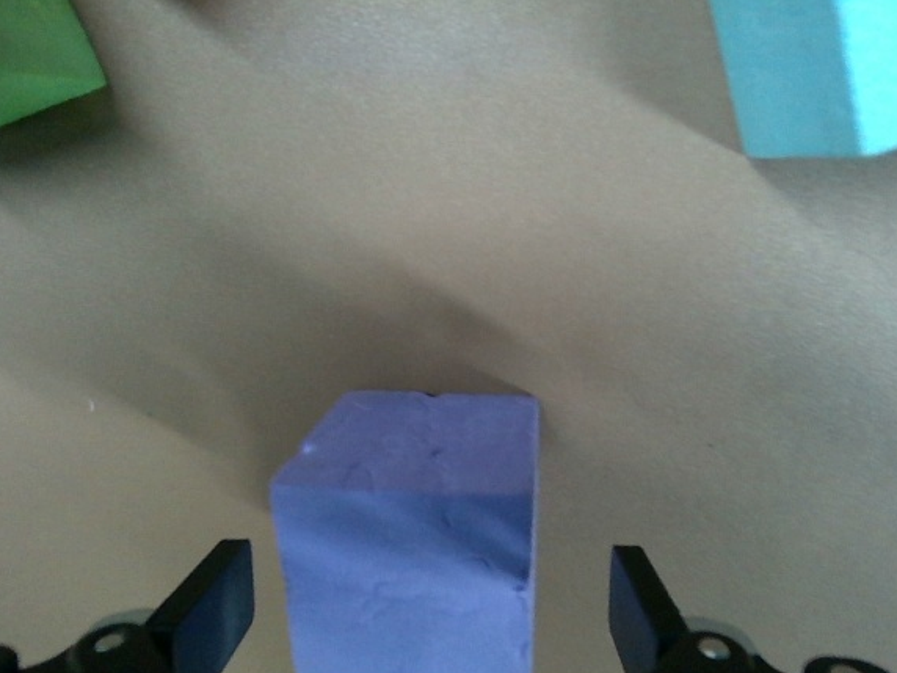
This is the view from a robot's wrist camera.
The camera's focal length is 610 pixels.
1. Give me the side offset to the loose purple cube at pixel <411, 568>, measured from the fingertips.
0.3 centimetres to the left.
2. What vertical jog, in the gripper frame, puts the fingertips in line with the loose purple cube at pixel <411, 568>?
1.2 centimetres up.
